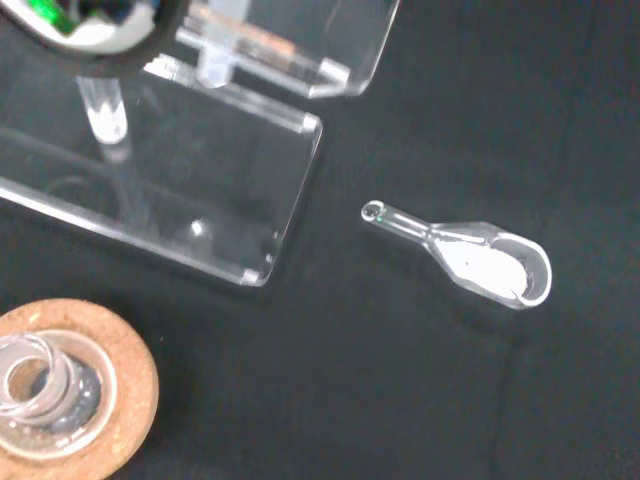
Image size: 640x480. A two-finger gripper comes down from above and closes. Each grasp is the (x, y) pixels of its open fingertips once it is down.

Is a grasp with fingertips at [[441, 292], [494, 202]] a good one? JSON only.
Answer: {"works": true}

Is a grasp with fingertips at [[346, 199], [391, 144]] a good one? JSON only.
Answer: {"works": false, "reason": "misses"}

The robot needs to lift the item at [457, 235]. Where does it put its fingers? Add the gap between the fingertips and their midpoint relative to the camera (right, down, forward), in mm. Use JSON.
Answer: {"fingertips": [[470, 292], [484, 212]], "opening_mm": 46, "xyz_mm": [82, 6, 327]}

